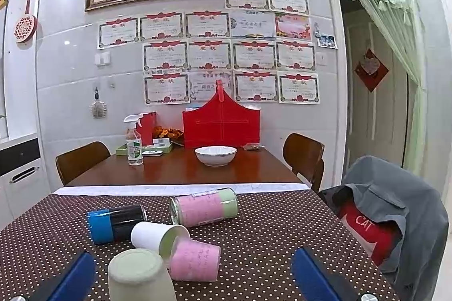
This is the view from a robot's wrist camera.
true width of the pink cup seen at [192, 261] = 69 mm
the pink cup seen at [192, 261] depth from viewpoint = 331 mm
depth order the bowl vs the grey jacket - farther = The bowl
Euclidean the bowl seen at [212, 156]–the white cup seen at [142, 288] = 747 mm
